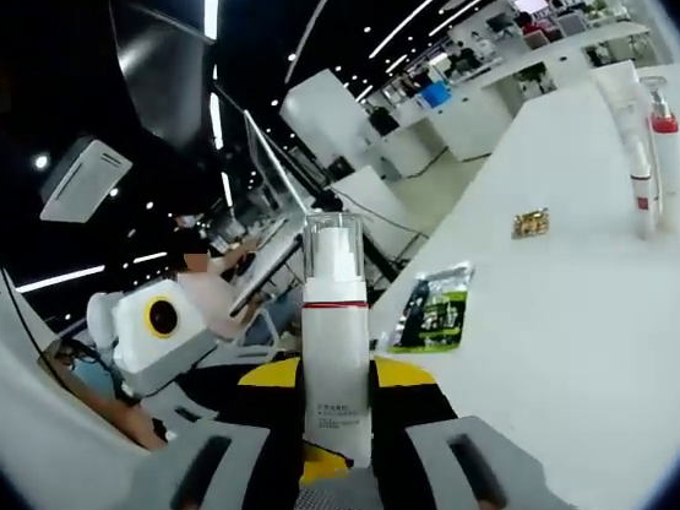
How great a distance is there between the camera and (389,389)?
83 millimetres

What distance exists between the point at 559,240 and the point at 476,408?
0.238m

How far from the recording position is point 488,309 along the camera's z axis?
0.278 meters

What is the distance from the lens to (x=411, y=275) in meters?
0.462

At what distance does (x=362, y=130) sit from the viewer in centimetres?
385.6

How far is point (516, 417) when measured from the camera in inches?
6.03

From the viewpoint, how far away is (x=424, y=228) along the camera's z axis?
7.273 feet

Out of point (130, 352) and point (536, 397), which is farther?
point (536, 397)

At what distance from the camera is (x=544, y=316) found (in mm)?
206

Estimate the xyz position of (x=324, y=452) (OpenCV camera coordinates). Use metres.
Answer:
(-0.007, 0.091, 0.093)

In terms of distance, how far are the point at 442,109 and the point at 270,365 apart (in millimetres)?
2998

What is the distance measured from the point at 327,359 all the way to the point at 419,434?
0.180 ft

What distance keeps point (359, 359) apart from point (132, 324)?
0.133 metres

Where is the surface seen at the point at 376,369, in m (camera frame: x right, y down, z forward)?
(0.015, 0.047, 0.098)

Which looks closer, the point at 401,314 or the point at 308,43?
the point at 401,314

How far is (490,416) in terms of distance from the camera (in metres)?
0.174

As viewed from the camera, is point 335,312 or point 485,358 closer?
point 335,312

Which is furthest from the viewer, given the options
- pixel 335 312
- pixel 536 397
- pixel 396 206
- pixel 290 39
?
pixel 290 39

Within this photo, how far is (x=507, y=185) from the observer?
43.8 cm

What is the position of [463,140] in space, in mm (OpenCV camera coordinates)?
(1394, -1274, 2469)

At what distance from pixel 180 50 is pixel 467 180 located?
2.583 metres

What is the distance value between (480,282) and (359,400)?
293mm

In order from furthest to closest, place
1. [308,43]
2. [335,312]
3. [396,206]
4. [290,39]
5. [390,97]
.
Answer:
[390,97] → [308,43] → [290,39] → [396,206] → [335,312]
